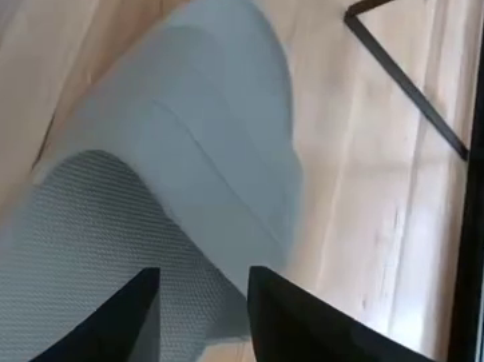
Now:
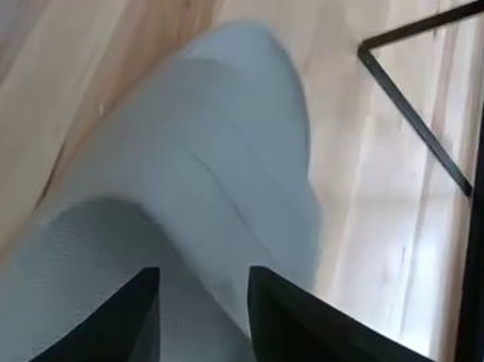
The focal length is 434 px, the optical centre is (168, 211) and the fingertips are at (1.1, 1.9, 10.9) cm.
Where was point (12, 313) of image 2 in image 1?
[13, 267]
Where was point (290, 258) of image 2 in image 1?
[272, 214]
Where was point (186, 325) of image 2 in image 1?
[174, 276]
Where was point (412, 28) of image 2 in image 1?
out of view
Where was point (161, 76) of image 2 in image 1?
[141, 44]
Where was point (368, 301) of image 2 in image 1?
[361, 264]
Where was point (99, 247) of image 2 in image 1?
[90, 204]
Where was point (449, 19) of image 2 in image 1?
out of view
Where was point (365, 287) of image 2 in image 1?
[358, 252]
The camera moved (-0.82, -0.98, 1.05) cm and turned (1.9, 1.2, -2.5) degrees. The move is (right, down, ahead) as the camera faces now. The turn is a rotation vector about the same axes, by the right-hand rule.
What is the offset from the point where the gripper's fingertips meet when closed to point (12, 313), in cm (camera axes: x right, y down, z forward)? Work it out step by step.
Same point in image 1: (13, 267)
Lens distortion: small
Corrected for the turn = (13, 267) rotated by (-1.9, -1.2, 2.5) degrees = (-1, 275)
Shift in y = 275 - 313 = -38 px
Pixels from centre = 275 - 211 = 64 px
Depth = (focal length × move down - pixels from centre × move ahead) / shift = (434 × (-0.98) - 64 × 1.05) / (-38) = (-425.32 - 67.2) / (-38) = -492.52 / (-38) = 13.0 cm
Right of the camera = (x - centre x) × depth / focal length = (12 - 168) × 13.0 / 434 = -4.7 cm
Down from the camera = (y - centre y) × depth / focal length = (313 - 211) × 13.0 / 434 = 3.1 cm
Offset = (right, down, depth) - fingertips = (-4.7, 3.1, 13.0) - (1.1, 1.9, 10.9) = (-5.8, 1.2, 2.1) cm
Would closing now pinch that exact spot? no
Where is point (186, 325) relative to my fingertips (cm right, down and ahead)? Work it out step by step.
Same point in image 1: (174, 276)
Lens distortion: small
Corrected for the turn = (174, 276) rotated by (-1.9, -1.2, 2.5) degrees = (162, 291)
Shift in y = 291 - 325 = -34 px
Pixels from centre = 291 - 211 = 80 px
Depth = (focal length × move down - pixels from centre × move ahead) / shift = (434 × (-0.98) - 80 × 1.05) / (-34) = (-425.32 - 84) / (-34) = -509.32 / (-34) = 15.0 cm
Right of the camera = (x - centre x) × depth / focal length = (186 - 168) × 15.0 / 434 = 0.6 cm
Down from the camera = (y - centre y) × depth / focal length = (325 - 211) × 15.0 / 434 = 3.9 cm
Offset = (right, down, depth) - fingertips = (0.6, 3.9, 15.0) - (1.1, 1.9, 10.9) = (-0.5, 2.0, 4.1) cm
Would closing now pinch that exact spot? no
